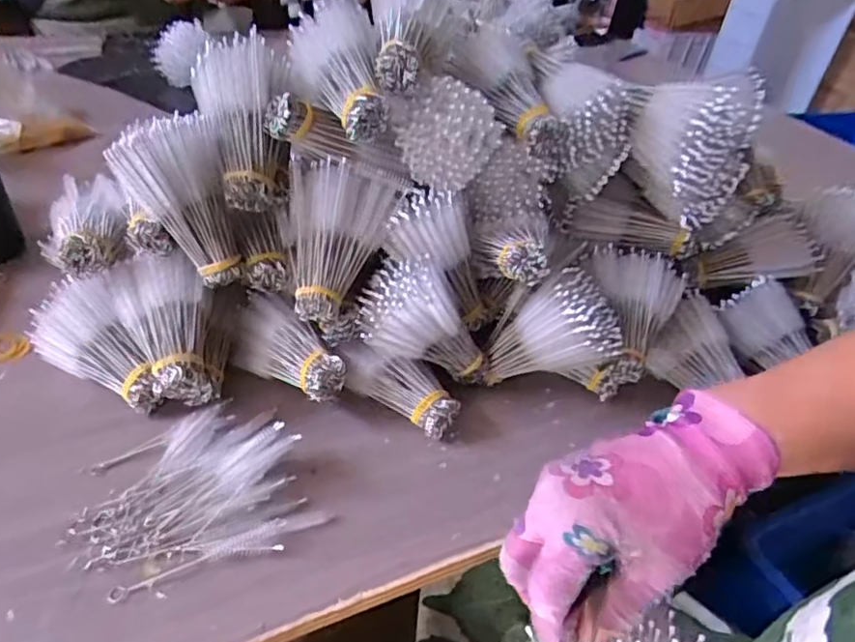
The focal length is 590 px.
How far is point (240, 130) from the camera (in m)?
0.42
